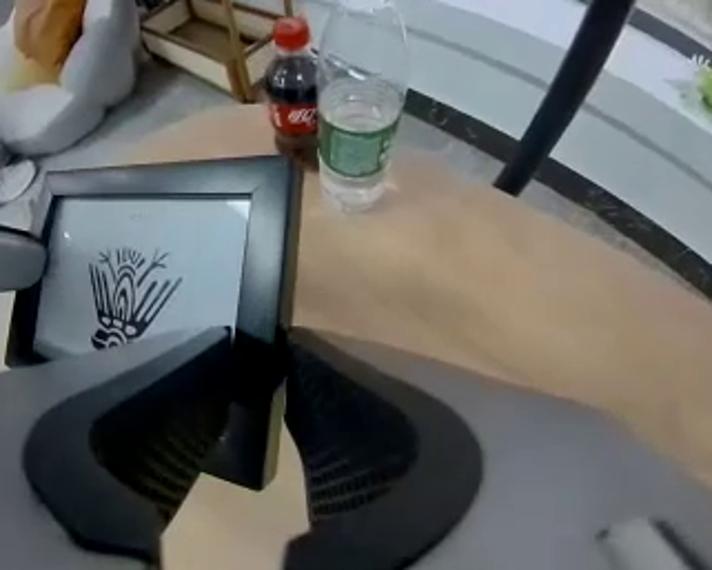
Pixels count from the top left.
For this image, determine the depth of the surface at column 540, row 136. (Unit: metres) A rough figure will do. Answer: 0.45m.
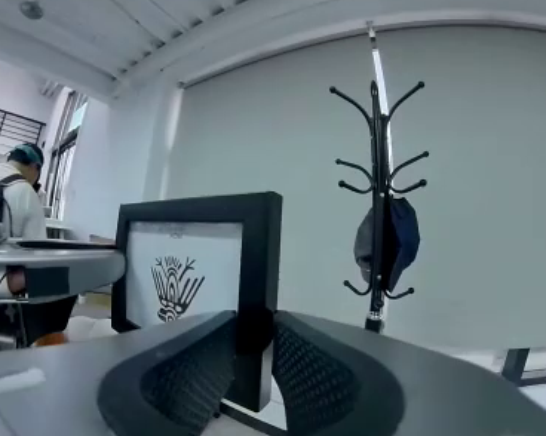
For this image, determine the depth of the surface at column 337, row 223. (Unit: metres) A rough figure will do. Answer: 1.22m.
